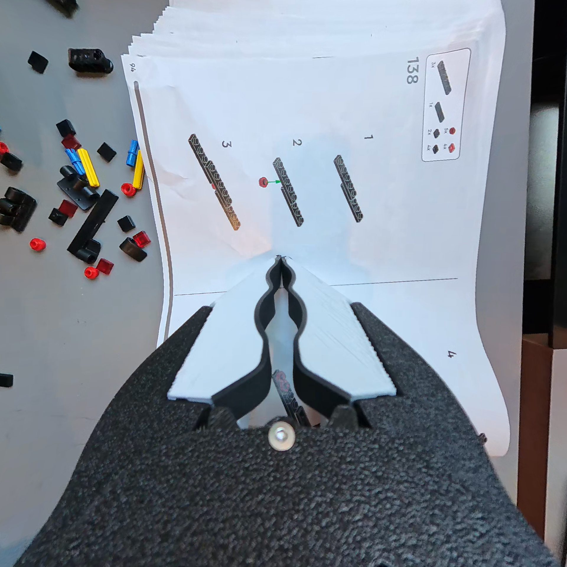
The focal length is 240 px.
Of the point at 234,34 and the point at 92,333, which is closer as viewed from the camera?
the point at 234,34

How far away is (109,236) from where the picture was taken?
157 millimetres

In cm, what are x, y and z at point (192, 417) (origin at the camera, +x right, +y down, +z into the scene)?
(-2.3, 3.3, 5.9)

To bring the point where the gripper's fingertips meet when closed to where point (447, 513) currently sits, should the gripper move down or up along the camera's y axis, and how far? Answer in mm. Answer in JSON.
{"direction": "down", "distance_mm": 54}

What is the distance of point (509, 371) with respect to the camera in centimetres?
16.0

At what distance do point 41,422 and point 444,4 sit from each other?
374 millimetres

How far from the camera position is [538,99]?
5.81 inches

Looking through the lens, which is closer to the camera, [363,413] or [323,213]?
[363,413]

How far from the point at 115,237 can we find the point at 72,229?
28 millimetres

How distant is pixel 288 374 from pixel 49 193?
196mm

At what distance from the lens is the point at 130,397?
0.206 ft

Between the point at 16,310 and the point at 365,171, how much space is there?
0.810 ft

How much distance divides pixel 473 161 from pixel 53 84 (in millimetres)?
261

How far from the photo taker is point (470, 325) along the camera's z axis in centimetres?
15.4

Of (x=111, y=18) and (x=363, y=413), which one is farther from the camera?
(x=111, y=18)

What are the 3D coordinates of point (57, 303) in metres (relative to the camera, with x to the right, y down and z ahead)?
(-0.153, 0.013, 0.161)

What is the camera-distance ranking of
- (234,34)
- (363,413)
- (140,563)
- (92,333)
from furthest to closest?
(92,333)
(234,34)
(363,413)
(140,563)

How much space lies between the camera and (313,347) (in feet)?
0.255

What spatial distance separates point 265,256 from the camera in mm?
153

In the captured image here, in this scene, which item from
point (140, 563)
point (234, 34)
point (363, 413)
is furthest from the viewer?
point (234, 34)

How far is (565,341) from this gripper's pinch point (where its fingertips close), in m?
0.196

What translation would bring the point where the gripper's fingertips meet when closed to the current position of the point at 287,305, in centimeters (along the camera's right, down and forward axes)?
(0.3, 2.8, 0.2)

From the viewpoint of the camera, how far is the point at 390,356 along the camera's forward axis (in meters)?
0.075

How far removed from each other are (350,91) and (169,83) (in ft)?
0.346

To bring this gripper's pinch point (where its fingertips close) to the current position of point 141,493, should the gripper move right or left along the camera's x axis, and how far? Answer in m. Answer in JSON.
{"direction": "left", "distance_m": 0.025}

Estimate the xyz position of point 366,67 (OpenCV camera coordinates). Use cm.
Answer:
(5.0, -12.9, 14.1)

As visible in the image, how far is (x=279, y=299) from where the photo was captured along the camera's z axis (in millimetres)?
155
